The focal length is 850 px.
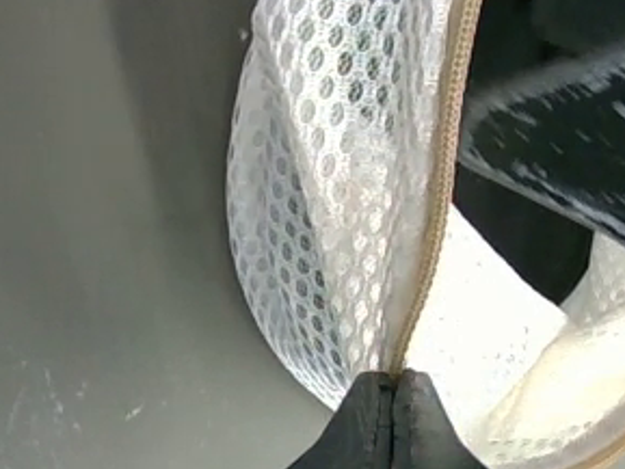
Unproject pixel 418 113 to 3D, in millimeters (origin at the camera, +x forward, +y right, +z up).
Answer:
(132, 17, 19)

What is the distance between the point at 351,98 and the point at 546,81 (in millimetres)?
32

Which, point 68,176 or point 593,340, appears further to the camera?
point 593,340

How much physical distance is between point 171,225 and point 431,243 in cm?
8.6

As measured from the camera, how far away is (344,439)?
0.352 ft

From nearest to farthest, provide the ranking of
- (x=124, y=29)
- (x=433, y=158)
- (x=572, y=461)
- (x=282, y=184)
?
1. (x=433, y=158)
2. (x=282, y=184)
3. (x=124, y=29)
4. (x=572, y=461)

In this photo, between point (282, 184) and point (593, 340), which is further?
point (593, 340)

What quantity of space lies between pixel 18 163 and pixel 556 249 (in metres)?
0.130

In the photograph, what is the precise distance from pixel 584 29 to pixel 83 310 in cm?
12.3

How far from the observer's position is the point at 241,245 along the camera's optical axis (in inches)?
7.79

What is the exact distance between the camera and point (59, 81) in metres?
0.181

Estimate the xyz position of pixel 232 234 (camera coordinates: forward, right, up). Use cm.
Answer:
(20.1, -1.8, 0.0)

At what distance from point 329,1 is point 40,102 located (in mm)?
69

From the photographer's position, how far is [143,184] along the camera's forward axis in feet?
0.635

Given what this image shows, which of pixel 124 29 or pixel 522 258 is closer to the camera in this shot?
pixel 124 29

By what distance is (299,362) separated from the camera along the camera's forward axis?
0.640 feet

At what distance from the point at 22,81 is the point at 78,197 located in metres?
0.026

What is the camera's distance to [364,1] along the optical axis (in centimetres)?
14.2

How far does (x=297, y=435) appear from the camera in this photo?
0.225 m

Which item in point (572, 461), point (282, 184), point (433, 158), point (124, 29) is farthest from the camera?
point (572, 461)

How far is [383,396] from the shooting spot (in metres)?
0.127

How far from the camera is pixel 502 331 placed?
179 mm

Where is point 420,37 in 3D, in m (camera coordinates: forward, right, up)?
(0.132, 0.017, 0.030)
